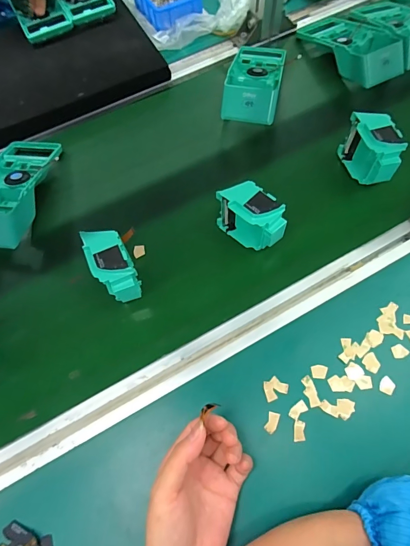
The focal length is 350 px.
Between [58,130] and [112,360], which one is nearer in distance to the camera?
[112,360]

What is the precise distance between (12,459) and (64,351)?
0.117 m

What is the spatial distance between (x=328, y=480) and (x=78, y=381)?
28.1 centimetres

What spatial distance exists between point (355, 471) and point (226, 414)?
137 millimetres

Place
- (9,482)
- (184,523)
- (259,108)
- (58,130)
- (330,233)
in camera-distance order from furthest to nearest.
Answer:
(58,130) → (259,108) → (330,233) → (9,482) → (184,523)

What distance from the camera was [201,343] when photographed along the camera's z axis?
1.311 feet

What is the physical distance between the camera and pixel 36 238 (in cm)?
47.2

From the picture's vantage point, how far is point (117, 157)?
0.537 metres

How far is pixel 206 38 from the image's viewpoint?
2.064ft

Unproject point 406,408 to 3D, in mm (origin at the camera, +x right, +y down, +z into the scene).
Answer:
(211, 142, 366)

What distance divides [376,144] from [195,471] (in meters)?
0.417

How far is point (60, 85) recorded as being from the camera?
56.1 centimetres

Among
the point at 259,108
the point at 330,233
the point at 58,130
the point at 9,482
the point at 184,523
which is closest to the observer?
the point at 184,523

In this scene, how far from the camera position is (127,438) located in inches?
14.36

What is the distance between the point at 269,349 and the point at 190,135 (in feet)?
1.153

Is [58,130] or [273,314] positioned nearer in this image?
[273,314]

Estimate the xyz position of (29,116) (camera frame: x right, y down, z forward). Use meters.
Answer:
(-0.271, -0.242, 0.541)

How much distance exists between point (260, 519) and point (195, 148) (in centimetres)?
47.5

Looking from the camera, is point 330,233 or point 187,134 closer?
point 330,233

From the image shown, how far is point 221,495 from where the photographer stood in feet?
1.050

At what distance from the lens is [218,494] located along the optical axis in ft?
1.050

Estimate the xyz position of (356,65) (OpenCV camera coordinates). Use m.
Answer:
(0.227, -0.313, 0.526)

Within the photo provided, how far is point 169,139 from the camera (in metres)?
0.550
